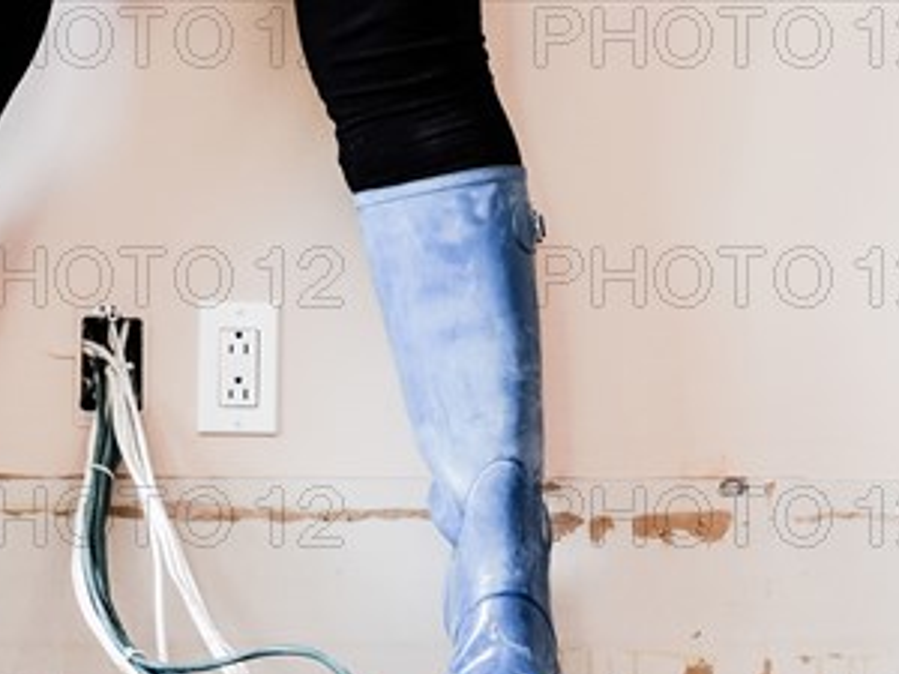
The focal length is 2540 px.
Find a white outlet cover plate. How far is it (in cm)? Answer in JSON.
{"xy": [214, 369], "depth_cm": 210.7}
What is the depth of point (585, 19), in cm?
212.1
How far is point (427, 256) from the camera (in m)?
1.91
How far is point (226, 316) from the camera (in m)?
2.10
